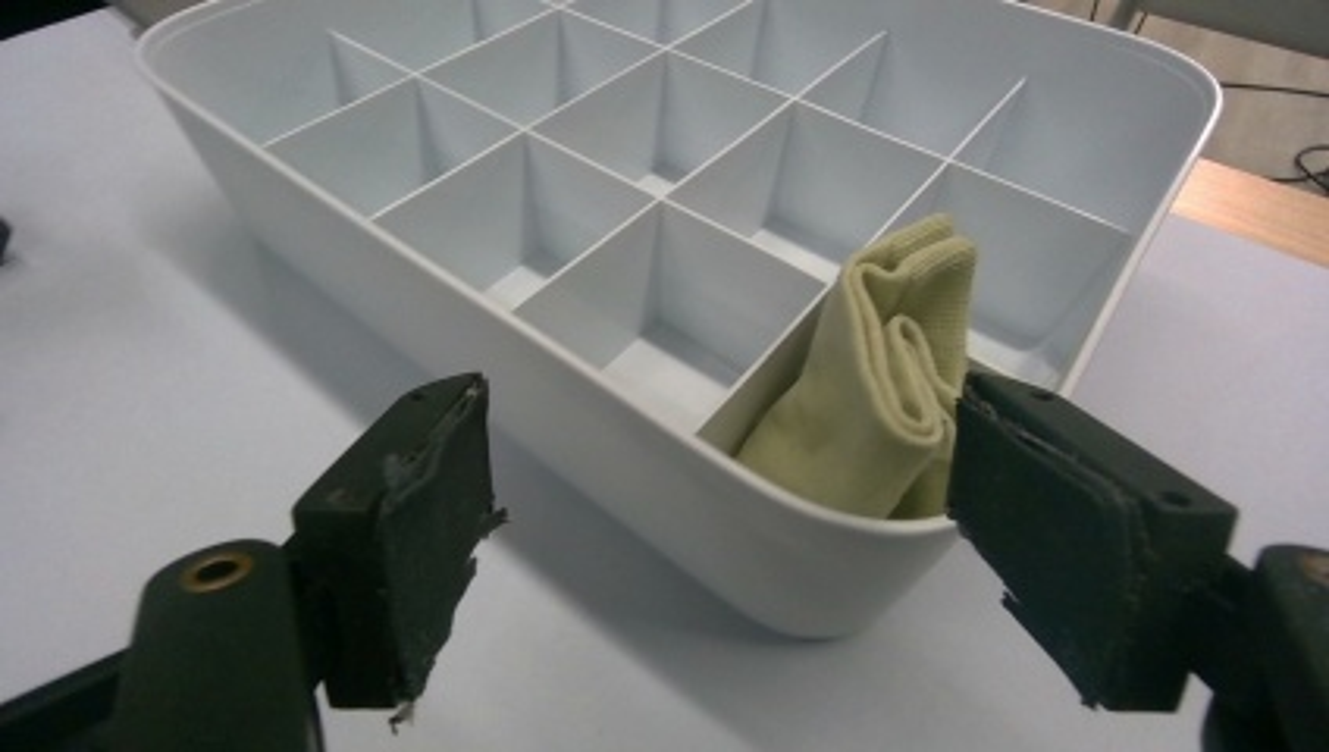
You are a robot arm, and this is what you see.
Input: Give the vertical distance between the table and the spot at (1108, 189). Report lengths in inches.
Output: 1.3 in
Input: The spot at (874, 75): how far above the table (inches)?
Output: 1.5 in
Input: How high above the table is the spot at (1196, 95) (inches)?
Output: 2.9 in
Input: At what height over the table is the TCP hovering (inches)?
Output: 3.8 in
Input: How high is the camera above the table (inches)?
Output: 7.4 in
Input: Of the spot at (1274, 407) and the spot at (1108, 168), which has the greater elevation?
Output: The spot at (1108, 168)
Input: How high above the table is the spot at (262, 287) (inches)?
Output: 0.0 in
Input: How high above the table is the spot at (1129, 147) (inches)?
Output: 1.9 in
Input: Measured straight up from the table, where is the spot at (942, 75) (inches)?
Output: 1.9 in
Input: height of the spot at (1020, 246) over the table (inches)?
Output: 1.6 in
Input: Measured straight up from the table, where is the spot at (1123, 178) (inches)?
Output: 1.5 in
